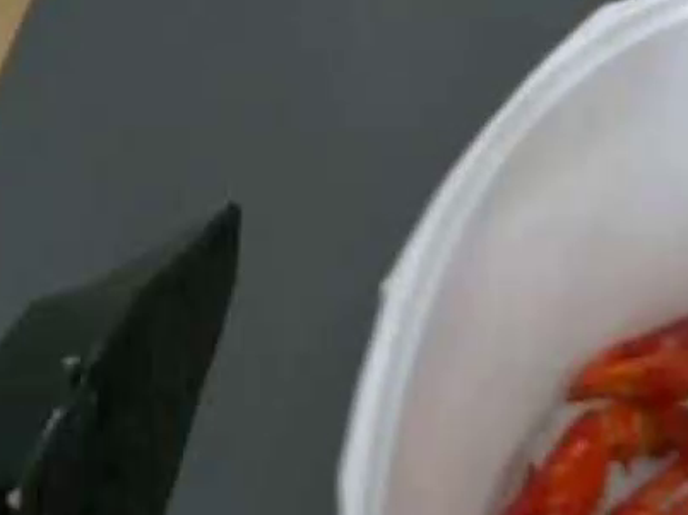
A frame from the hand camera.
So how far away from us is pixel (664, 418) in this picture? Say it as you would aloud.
twenty-two centimetres
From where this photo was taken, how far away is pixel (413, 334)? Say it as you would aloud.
fifteen centimetres
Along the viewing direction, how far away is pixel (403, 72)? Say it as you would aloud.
thirty-one centimetres
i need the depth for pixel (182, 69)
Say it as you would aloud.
thirty-two centimetres
